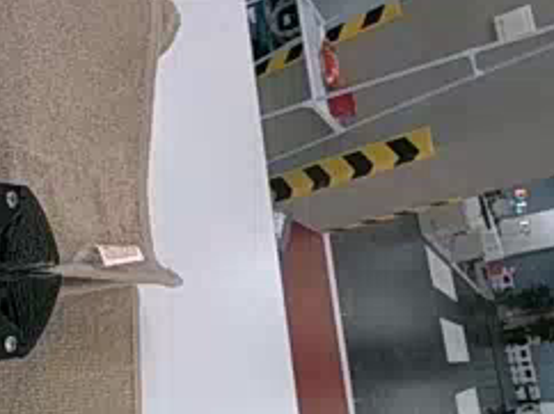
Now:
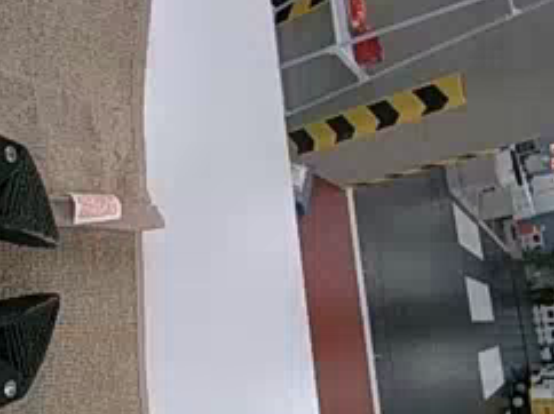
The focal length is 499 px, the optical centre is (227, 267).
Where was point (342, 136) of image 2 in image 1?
[319, 184]
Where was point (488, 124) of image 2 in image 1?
[457, 174]
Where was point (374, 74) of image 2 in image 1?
[348, 126]
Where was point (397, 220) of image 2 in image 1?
[372, 264]
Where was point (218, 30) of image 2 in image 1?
[208, 107]
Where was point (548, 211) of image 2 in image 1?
[516, 253]
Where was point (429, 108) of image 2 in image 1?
[401, 159]
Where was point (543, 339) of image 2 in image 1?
[518, 379]
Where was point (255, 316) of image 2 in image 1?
[245, 384]
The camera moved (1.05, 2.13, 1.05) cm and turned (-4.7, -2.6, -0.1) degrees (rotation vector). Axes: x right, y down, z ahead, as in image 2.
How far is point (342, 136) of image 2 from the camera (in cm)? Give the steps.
Match in image 1: (319, 184)
Lens distortion: small
Corrected for the turn = (319, 184) rotated by (4.7, 2.6, 0.1) degrees = (345, 140)
Parallax in y = 140 - 136 = 4 px, too small to triangulate
Depth by eye ≈ 217.0 cm
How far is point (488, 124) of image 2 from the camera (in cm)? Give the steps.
Match in image 1: (457, 174)
Lens distortion: small
Corrected for the turn = (457, 174) rotated by (4.7, 2.6, 0.1) degrees = (490, 129)
Parallax in y = 129 - 124 = 5 px, too small to triangulate
Depth by eye ≈ 217.0 cm
